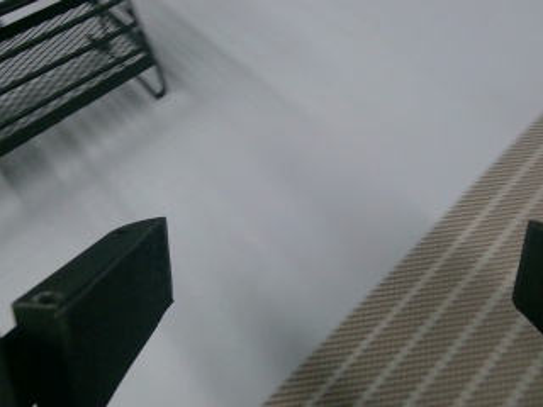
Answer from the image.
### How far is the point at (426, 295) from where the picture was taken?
About 0.148m.

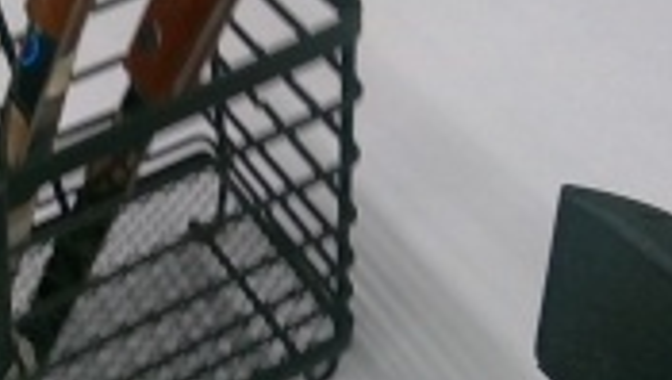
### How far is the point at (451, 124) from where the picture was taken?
About 0.300m.

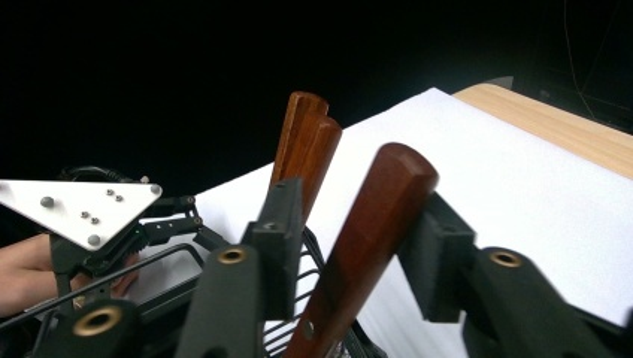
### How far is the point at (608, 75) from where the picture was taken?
About 1.143m.

